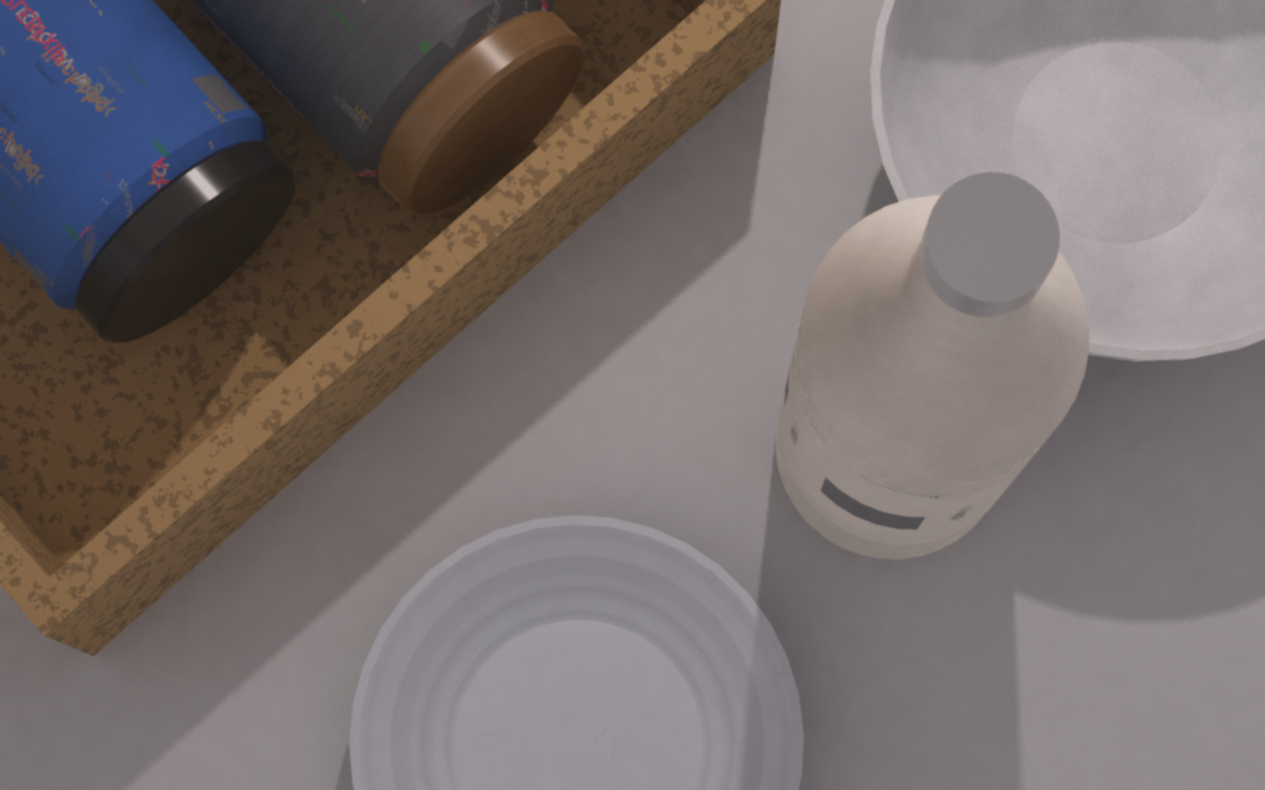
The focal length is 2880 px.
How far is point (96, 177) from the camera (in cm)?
87.0
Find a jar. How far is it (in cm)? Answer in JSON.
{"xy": [126, 163], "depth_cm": 87.0}
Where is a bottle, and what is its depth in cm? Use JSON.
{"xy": [930, 366], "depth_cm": 71.3}
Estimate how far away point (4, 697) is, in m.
0.933
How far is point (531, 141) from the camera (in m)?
0.944
